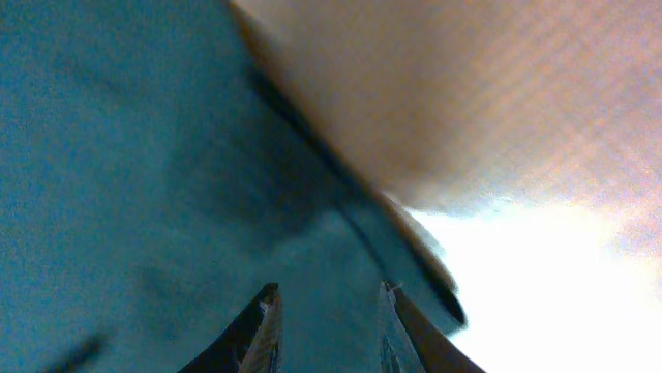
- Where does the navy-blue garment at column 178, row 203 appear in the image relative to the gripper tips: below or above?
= above
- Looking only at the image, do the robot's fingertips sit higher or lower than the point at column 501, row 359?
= higher
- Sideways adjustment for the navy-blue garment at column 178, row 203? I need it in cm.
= left 7.3
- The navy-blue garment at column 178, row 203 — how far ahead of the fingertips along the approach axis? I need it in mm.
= 72
